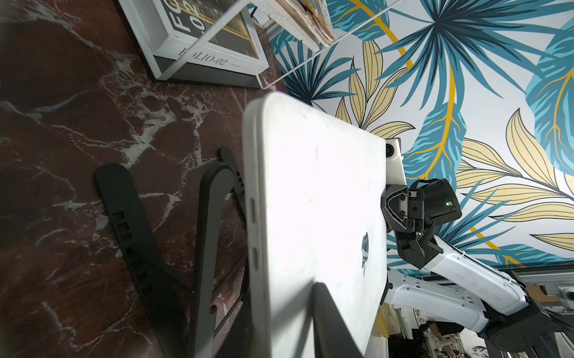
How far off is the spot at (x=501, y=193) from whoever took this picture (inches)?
approx. 23.9 inches
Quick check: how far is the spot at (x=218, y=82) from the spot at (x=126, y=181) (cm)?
approx. 24.1 centimetres
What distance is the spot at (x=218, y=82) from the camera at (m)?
approx. 0.375 metres
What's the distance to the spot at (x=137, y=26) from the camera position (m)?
approx. 0.253 metres
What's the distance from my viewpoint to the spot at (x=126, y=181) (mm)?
approx. 209 millimetres
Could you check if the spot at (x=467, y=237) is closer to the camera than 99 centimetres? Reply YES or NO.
YES
